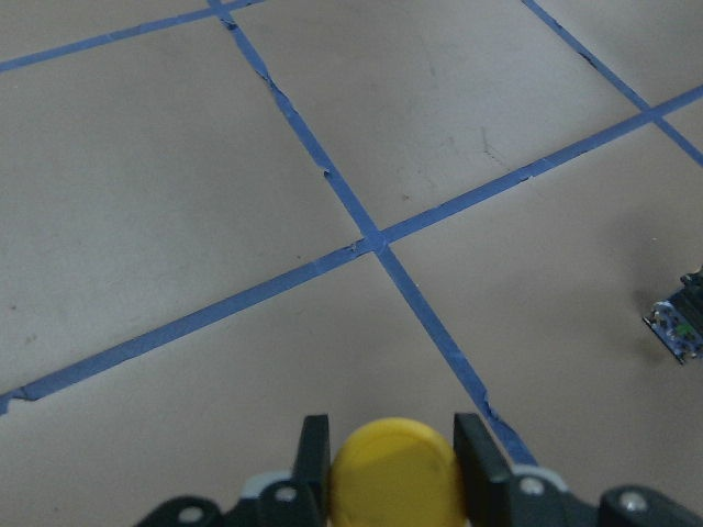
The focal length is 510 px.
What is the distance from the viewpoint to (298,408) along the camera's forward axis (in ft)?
0.83

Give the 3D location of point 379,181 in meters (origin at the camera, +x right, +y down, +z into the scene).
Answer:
(0.016, -0.052, 0.326)

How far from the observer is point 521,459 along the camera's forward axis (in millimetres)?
248

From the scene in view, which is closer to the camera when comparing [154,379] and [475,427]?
[475,427]

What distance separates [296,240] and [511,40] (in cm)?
25.3

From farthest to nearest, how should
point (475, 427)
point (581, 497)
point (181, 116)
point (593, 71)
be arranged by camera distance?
point (593, 71)
point (181, 116)
point (581, 497)
point (475, 427)

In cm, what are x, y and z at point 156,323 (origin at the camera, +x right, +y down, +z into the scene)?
(-10.4, 3.1, 26.9)

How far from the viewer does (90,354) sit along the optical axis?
0.847 feet

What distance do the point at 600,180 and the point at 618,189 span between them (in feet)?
0.04

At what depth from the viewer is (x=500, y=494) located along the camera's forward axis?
0.11 m

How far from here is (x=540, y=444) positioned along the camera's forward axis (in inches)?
9.92

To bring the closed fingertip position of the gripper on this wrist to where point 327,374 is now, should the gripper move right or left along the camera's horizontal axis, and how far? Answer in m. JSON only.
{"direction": "left", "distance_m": 0.025}

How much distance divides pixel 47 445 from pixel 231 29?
1.010ft

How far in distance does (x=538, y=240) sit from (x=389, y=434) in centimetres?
19.4

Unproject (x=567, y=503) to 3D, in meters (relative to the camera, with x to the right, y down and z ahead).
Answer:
(0.046, 0.052, 0.109)

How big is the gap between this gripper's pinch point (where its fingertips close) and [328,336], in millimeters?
116

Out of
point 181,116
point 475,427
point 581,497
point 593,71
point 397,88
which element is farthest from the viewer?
point 593,71

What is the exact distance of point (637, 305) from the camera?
0.967ft

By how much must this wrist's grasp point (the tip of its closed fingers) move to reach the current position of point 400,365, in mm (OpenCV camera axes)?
(13, -5, 107)

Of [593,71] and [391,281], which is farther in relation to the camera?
[593,71]

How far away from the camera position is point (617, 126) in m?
0.37

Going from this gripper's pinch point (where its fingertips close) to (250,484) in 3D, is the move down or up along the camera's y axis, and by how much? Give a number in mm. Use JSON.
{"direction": "down", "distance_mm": 43}

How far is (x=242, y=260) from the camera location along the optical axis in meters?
0.29

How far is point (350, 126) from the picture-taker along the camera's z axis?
347 millimetres

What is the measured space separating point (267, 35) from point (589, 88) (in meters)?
0.25

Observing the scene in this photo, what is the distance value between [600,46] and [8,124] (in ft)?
1.44

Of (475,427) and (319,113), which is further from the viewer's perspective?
(319,113)
